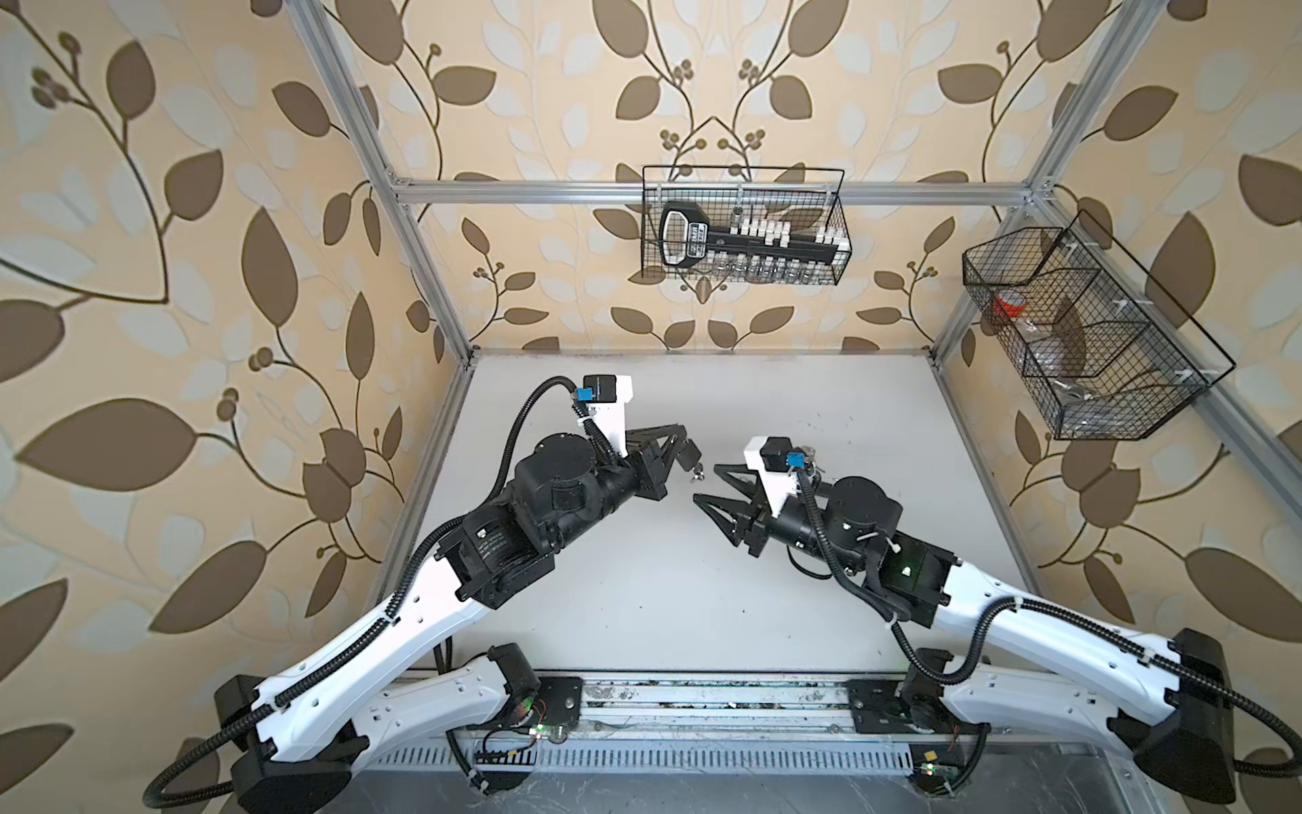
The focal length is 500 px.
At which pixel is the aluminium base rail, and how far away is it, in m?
(730, 724), 0.744 m
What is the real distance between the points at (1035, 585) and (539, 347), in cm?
116.6
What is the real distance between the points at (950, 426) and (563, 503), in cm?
96.1
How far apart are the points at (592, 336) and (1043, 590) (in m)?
1.066
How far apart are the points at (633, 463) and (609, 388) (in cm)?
8.5
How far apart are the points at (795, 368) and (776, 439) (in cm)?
70.3
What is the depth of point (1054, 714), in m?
0.519
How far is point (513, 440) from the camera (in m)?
0.581
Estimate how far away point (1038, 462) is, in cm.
94.3
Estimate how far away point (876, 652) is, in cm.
80.5
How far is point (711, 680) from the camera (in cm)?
77.9
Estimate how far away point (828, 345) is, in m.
1.252
